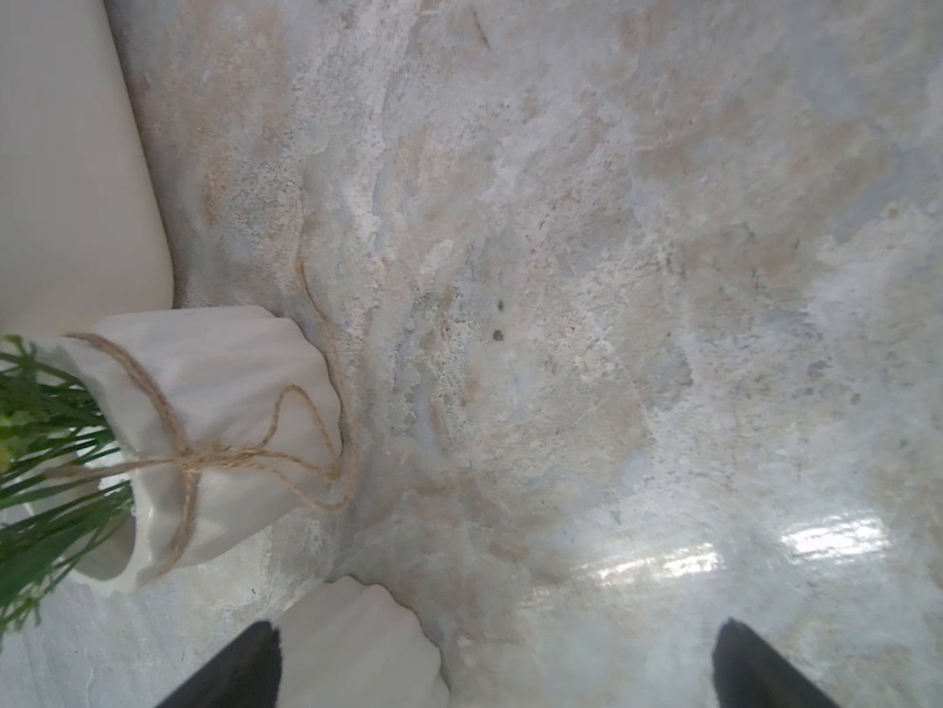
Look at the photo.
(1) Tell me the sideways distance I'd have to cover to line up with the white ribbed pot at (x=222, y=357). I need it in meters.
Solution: 0.110 metres to the left
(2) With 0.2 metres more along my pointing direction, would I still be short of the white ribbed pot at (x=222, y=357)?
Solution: no
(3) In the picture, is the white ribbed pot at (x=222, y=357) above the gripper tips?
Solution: yes
